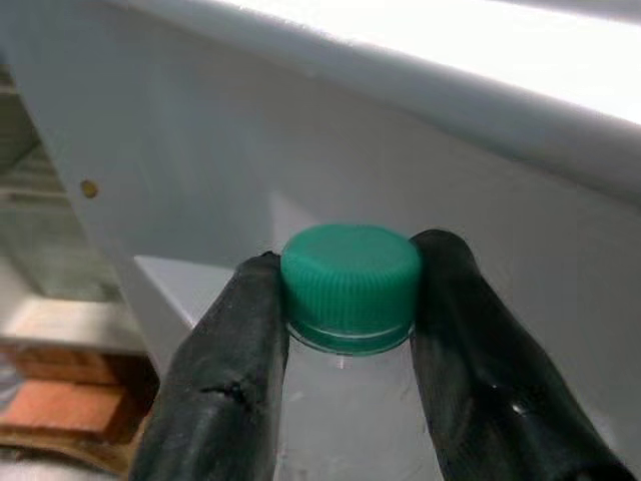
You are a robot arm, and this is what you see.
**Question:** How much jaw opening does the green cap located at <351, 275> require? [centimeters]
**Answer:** 2.6 cm.

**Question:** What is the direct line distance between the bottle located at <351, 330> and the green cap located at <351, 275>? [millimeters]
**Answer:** 11 mm.

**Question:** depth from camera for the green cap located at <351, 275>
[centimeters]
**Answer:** 7.5 cm.

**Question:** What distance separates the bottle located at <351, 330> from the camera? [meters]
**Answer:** 0.078 m.

